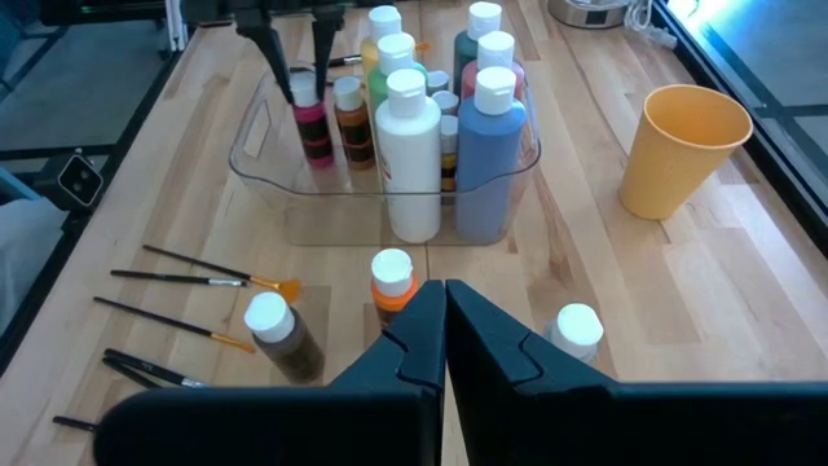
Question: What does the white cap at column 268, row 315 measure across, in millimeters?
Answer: about 31 millimeters

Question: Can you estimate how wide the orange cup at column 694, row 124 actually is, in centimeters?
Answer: about 7.5 centimeters

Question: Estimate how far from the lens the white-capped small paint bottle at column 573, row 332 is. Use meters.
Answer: about 0.243 meters

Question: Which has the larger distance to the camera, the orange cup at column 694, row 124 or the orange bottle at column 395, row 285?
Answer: the orange cup

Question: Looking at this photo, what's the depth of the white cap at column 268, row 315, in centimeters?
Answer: about 26.1 centimeters

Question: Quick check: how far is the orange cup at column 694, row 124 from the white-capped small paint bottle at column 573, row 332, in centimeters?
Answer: about 26.0 centimeters

